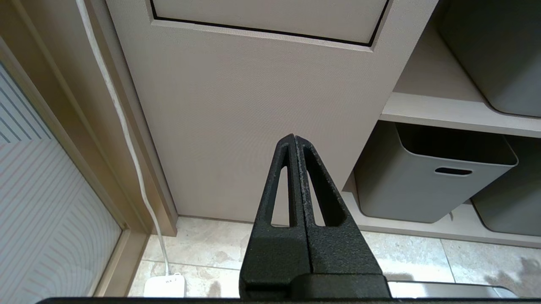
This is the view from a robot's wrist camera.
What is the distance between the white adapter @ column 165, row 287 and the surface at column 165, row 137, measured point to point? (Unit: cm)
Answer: About 37.7 cm apart.
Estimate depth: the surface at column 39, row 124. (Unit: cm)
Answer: It's 37.5 cm away.
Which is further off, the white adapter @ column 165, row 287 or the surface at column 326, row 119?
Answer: I think the white adapter @ column 165, row 287.
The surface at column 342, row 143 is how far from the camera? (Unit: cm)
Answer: It's roughly 52.3 cm from the lens.
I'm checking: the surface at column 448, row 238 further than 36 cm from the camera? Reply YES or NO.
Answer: YES.
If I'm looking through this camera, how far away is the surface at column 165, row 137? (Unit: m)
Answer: 0.539 m from the camera.
